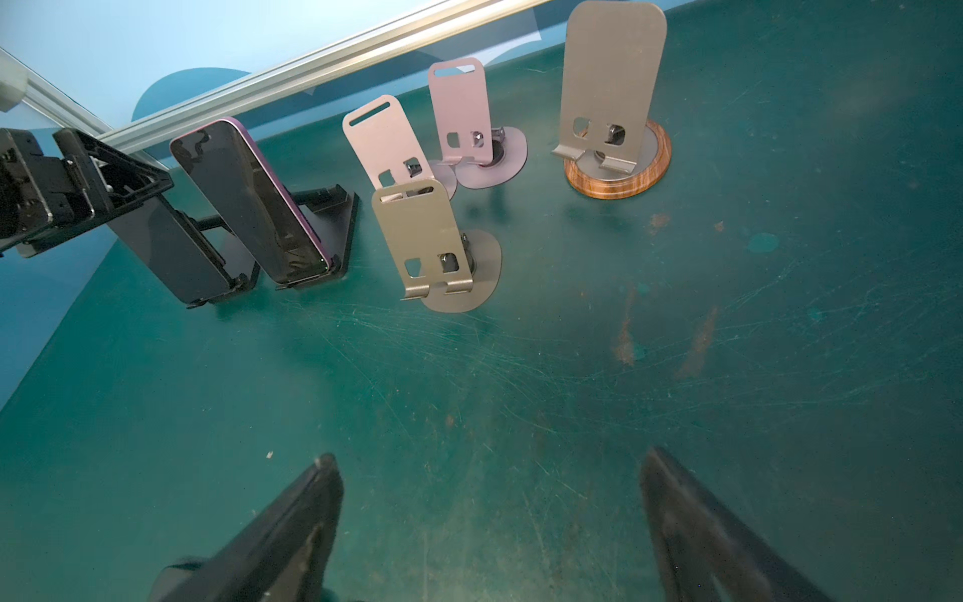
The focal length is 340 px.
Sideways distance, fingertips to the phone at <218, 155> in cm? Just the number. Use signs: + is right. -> -21.9
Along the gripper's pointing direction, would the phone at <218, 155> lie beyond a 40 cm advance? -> nope
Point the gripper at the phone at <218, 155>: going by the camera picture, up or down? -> up
